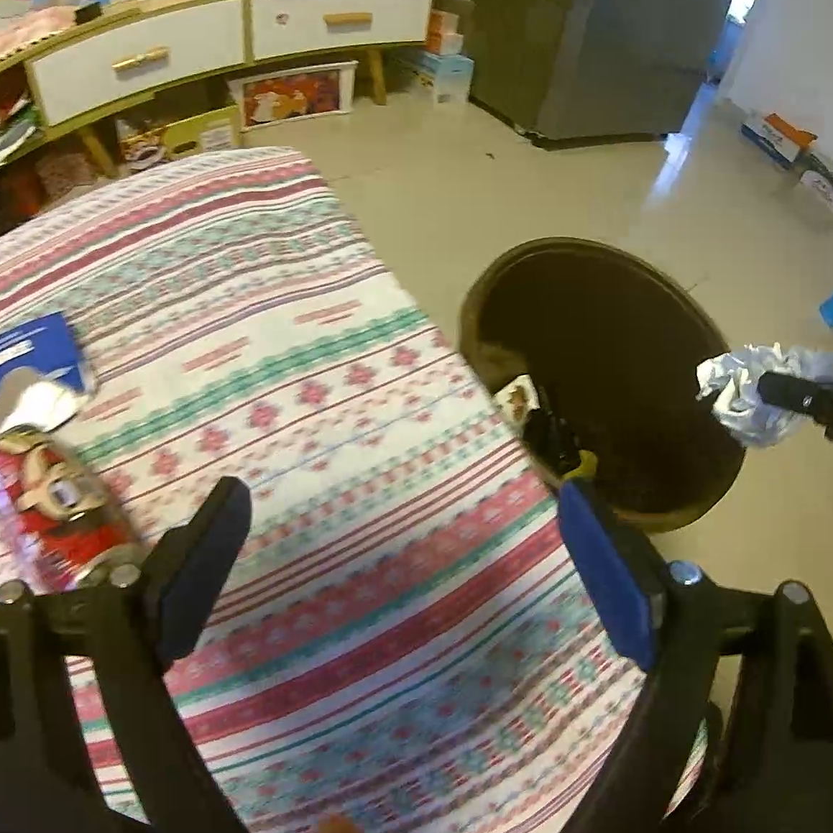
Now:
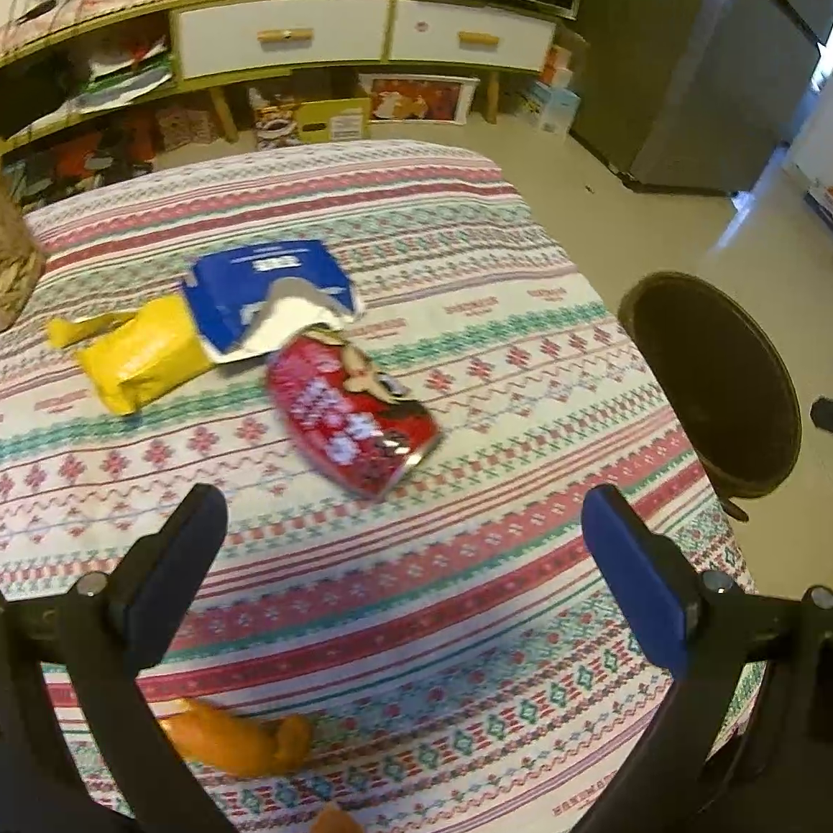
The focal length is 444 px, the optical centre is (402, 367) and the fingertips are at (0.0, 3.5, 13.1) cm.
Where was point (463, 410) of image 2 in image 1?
[186, 500]
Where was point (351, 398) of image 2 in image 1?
[24, 516]
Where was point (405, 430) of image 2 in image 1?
[67, 551]
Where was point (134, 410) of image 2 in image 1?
out of view
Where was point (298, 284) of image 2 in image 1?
[26, 373]
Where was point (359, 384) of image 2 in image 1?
[32, 498]
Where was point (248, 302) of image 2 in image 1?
out of view
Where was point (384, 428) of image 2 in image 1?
[49, 550]
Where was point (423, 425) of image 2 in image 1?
[90, 542]
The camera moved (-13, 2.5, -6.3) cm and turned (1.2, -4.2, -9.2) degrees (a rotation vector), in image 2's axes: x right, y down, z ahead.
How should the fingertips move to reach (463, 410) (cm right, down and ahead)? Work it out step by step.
Match in image 1: (186, 500)
Lens distortion: too large to triangulate
Depth by eye ≈ 25.3 cm
Right of the camera = (x − centre x) × depth / focal length = (463 − 402) × 25.3 / 444 = 3.5 cm
Down from the camera = (y − centre y) × depth / focal length = (410 − 367) × 25.3 / 444 = 2.5 cm
Offset = (right, down, depth) − fingertips = (3.5, 2.5, 25.3) − (0.0, 3.5, 13.1) = (3.5, -1.0, 12.2) cm
Between the fingers? no
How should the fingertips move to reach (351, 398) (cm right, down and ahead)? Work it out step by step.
Match in image 1: (24, 516)
Lens distortion: too large to triangulate
Depth by eye ≈ 19.5 cm
Right of the camera = (x − centre x) × depth / focal length = (351 − 402) × 19.5 / 444 = -2.2 cm
Down from the camera = (y − centre y) × depth / focal length = (398 − 367) × 19.5 / 444 = 1.4 cm
Offset = (right, down, depth) − fingertips = (-2.2, 1.4, 19.5) − (0.0, 3.5, 13.1) = (-2.2, -2.1, 6.4) cm
Between the fingers? no
